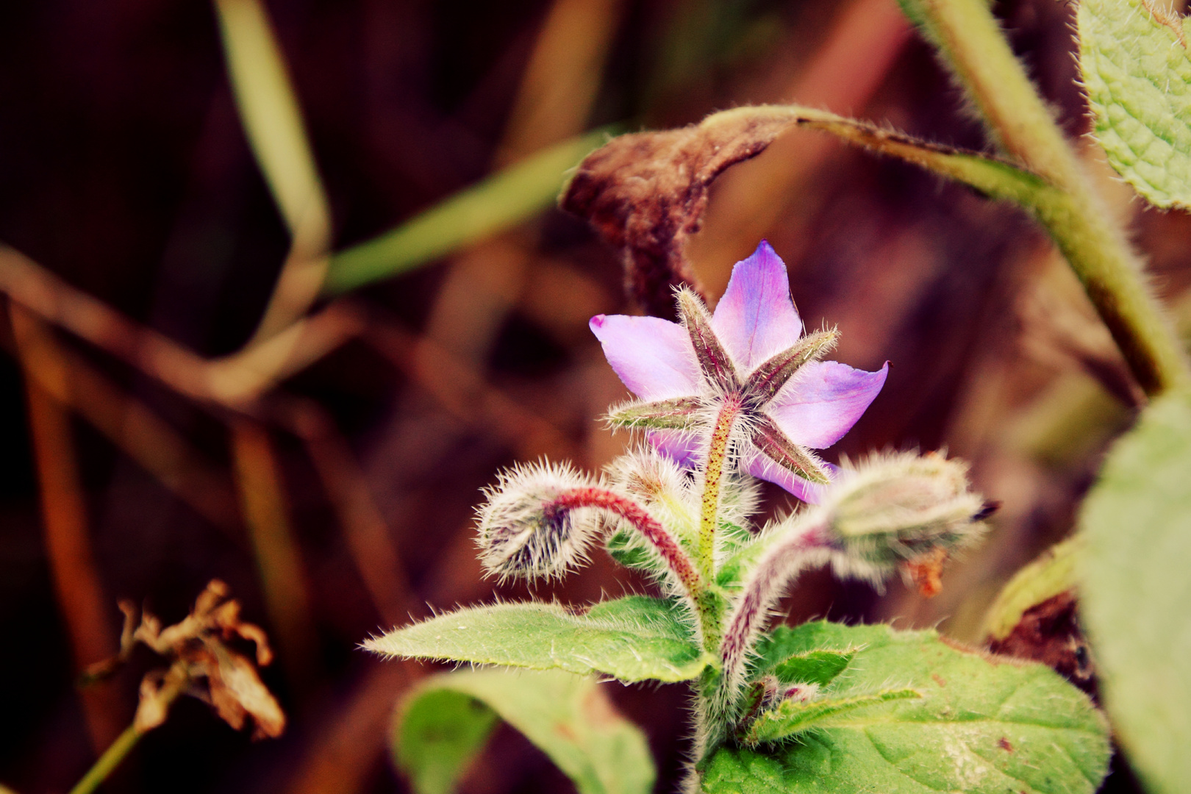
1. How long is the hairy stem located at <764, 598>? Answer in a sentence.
The length of the hairy stem located at <764, 598> is about 1.7 cm.
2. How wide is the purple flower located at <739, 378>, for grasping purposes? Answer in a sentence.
A gripper closing on the purple flower located at <739, 378> needs an opening of about 2.5 cm.
